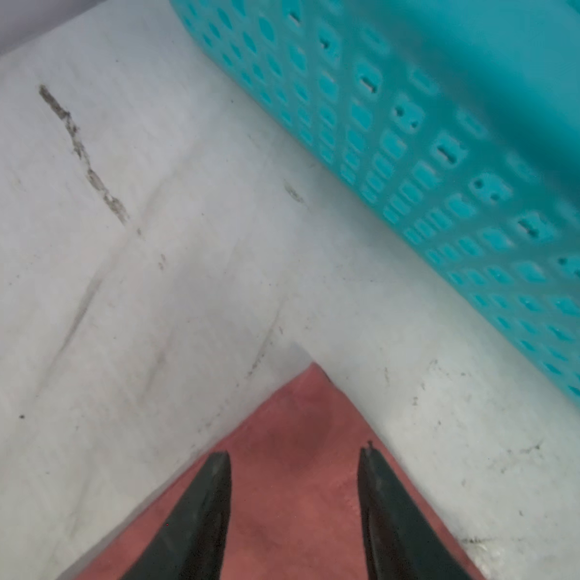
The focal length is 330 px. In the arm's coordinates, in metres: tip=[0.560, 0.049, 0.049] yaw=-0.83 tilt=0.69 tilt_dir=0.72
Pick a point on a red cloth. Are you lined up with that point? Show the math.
Red cloth: pixel (296, 528)
Spot straight below the gripper: (292, 448)
Gap right in the picture ≈ 0.002 m
Gap up in the picture ≈ -0.026 m
Picture right, in the arm's axes = (cos(yaw), sin(yaw)) = (cos(-0.83), sin(-0.83)) = (0.675, -0.738)
Picture up, in the arm's axes = (-sin(yaw), cos(yaw)) = (0.738, 0.675)
Move = gap right · picture right + gap up · picture up = 0.002 · (0.675, -0.738) + (-0.026) · (0.738, 0.675) = (-0.018, -0.019) m
Goal = tip + move = (0.560, 0.049) + (-0.018, -0.019) = (0.542, 0.030) m
Length of the move = √((-0.018)² + (-0.019)²) = 0.026 m
Lined up (within 0.02 m)? 0.026 ≥ 0.02, so no
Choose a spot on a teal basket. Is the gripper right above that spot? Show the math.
Teal basket: pixel (544, 136)
Spot straight below the gripper: (292, 448)
Gap right in the picture ≈ 0.040 m
Gap up in the picture ≈ 0.061 m
Picture right, in the arm's axes = (cos(yaw), sin(yaw)) = (cos(-0.83), sin(-0.83)) = (0.675, -0.738)
Picture up, in the arm's axes = (-sin(yaw), cos(yaw)) = (0.738, 0.675)
Move = gap right · picture right + gap up · picture up = 0.040 · (0.675, -0.738) + 0.061 · (0.738, 0.675) = (0.072, 0.012) m
Goal = tip + move = (0.560, 0.049) + (0.072, 0.012) = (0.632, 0.061) m
Length of the move = √(0.072² + 0.012²) = 0.073 m
Lined up (within 0.02 m)? 0.073 ≥ 0.02, so no
